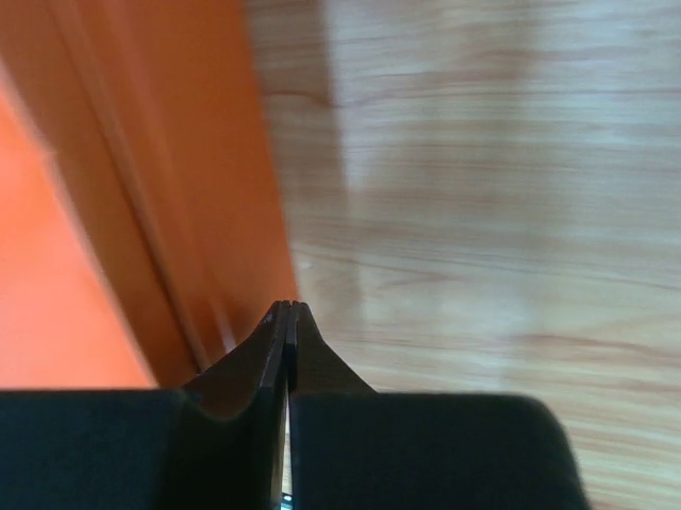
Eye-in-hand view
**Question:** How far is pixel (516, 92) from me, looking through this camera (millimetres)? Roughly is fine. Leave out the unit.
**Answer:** 122

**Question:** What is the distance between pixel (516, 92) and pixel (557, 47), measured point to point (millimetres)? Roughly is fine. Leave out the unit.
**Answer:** 13

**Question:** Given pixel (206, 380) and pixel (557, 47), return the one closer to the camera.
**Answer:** pixel (206, 380)

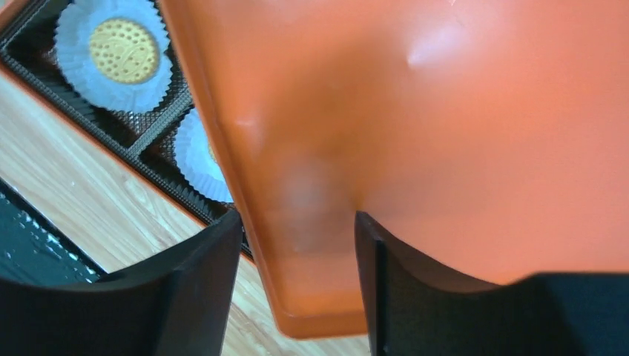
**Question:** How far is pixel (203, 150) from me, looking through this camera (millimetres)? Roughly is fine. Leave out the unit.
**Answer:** 282

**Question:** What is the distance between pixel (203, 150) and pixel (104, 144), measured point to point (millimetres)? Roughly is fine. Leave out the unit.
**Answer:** 75

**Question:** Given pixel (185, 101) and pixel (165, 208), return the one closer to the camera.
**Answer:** pixel (185, 101)

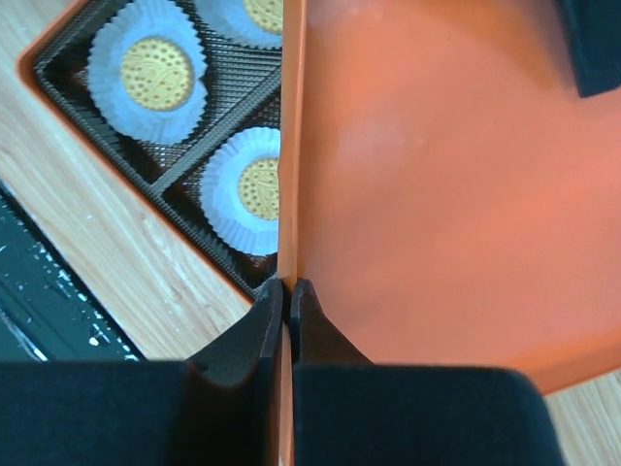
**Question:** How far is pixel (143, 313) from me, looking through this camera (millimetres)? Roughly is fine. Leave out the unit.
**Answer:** 355

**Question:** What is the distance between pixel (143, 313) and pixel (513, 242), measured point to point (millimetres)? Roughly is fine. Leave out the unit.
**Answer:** 295

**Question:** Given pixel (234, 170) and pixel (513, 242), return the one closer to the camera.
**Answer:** pixel (513, 242)

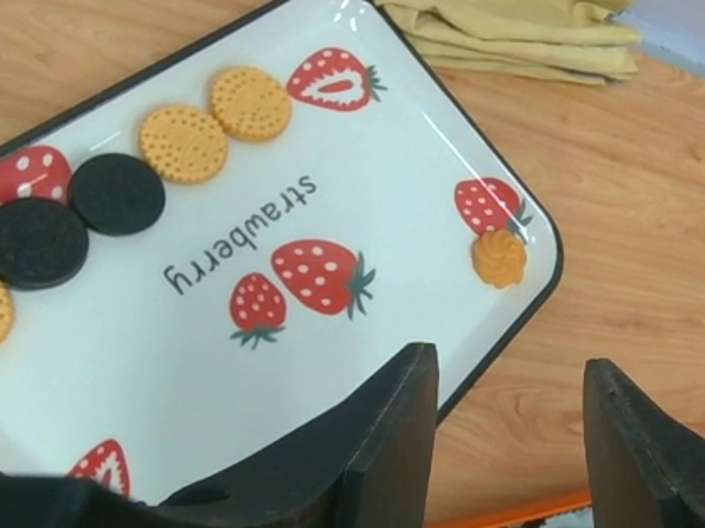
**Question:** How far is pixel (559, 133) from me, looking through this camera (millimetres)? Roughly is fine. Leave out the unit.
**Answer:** 567

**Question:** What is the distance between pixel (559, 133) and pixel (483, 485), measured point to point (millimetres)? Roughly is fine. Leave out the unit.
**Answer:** 282

